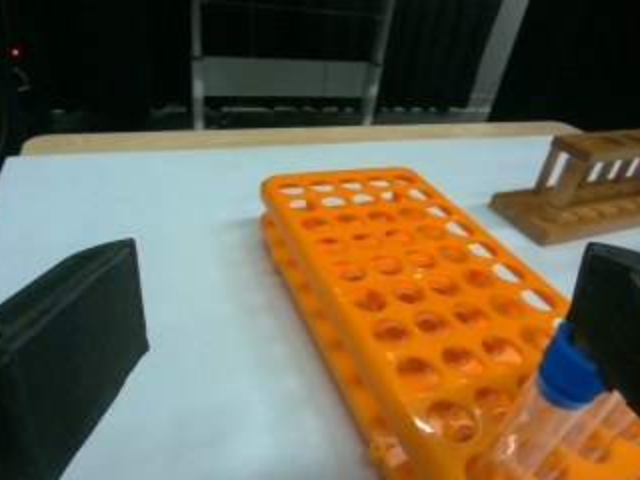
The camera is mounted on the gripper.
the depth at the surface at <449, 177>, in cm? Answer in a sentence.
The surface at <449, 177> lies at roughly 46 centimetres from the camera.
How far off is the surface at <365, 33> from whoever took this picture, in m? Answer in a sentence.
Measured from the camera, the surface at <365, 33> is 2.18 metres away.
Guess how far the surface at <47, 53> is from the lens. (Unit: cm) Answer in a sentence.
Looking through the camera, the surface at <47, 53> is about 172 centimetres away.
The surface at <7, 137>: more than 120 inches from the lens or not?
no
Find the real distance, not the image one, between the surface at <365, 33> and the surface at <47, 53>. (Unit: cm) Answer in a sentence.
The distance separating the surface at <365, 33> and the surface at <47, 53> is roughly 143 centimetres.
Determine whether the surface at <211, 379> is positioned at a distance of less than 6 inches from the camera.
no
